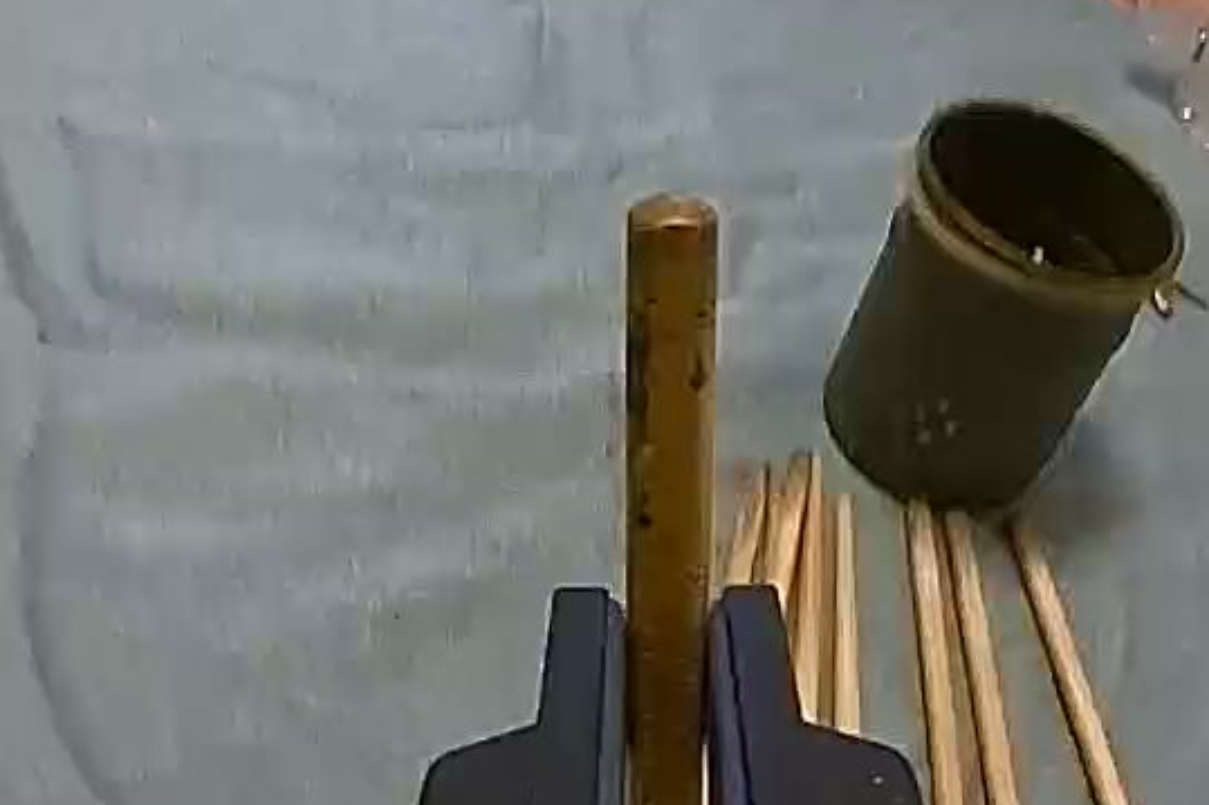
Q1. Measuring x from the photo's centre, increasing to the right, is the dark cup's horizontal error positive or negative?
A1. positive

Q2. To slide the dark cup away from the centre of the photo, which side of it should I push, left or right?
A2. left

